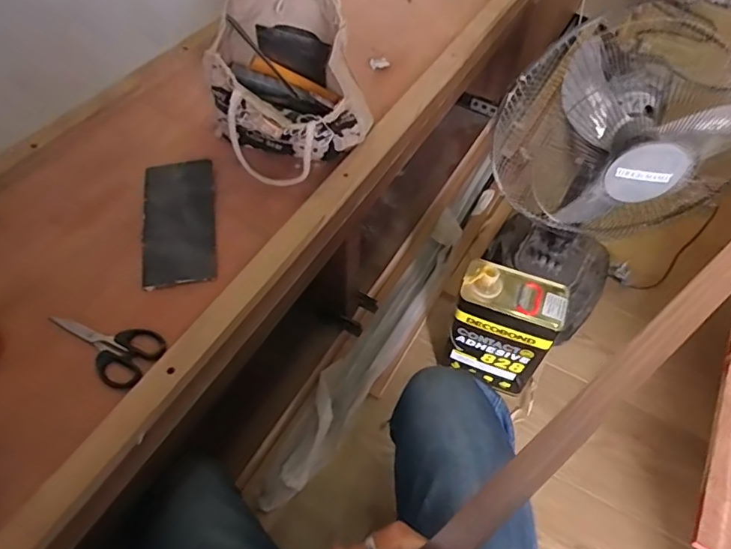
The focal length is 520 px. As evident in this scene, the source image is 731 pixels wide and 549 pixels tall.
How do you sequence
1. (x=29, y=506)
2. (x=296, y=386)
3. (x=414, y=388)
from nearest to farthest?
(x=29, y=506), (x=414, y=388), (x=296, y=386)

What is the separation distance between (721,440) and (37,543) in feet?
2.025

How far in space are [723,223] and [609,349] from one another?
479 millimetres

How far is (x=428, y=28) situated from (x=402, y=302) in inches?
20.81

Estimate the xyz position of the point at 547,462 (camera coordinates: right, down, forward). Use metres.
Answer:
(0.103, 0.105, 0.281)

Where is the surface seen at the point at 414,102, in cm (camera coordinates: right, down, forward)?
(7.9, -27.0, 81.4)

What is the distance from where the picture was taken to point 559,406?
931 millimetres

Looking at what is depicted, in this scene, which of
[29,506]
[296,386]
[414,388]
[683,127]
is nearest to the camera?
[29,506]

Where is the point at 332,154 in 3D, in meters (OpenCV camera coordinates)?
(-0.044, -0.166, 0.724)

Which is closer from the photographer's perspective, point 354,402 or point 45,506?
point 45,506

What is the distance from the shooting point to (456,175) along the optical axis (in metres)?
1.250

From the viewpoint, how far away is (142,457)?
0.481m

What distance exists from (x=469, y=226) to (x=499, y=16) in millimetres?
437

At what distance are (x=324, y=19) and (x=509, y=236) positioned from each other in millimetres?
657

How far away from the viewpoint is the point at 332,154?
0.724 m

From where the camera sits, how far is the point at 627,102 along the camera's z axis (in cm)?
76.0

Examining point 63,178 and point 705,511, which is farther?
point 63,178

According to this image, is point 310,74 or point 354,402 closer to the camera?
point 310,74

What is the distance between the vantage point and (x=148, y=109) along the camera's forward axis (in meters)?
0.774

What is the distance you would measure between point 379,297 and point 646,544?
25.06 inches

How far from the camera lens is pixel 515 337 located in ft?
2.676

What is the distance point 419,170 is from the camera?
4.248 ft

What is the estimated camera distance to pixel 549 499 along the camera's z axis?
847 millimetres
